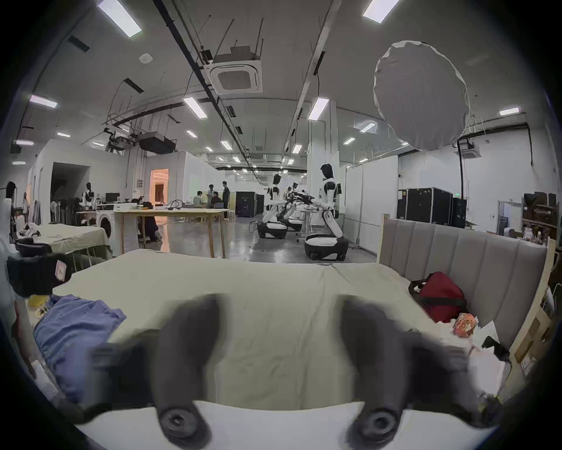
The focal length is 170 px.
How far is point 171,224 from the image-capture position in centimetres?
570.6

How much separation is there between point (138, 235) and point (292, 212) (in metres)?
4.19

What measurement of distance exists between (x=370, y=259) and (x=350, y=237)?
1086mm

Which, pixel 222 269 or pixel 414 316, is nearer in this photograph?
pixel 414 316

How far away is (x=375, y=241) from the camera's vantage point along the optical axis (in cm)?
273.8

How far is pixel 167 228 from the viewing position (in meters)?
4.97

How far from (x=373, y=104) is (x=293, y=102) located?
10.319ft

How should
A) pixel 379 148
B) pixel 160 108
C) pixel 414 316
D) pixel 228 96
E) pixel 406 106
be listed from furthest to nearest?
pixel 379 148, pixel 228 96, pixel 160 108, pixel 406 106, pixel 414 316

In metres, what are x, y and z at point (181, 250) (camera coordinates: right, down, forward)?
(-1.874, 0.469, 2.745)

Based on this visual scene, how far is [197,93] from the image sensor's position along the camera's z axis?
382.6cm

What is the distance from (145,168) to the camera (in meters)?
5.90

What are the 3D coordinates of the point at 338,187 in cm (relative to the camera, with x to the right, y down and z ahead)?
(90.9, -59.3, 247.5)

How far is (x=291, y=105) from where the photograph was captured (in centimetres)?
570.1

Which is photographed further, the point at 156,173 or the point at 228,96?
the point at 156,173

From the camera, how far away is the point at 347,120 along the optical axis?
6061 millimetres

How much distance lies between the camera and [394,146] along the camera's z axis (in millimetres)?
7005

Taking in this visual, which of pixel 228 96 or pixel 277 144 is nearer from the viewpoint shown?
pixel 228 96

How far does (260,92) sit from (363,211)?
10.994ft

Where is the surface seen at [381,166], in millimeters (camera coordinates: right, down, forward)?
(1821, -1068, 2550)

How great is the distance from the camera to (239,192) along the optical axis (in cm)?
796.3

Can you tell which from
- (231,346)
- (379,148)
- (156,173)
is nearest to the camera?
(231,346)

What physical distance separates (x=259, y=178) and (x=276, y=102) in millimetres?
3866

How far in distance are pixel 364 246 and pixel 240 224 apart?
4.52 metres
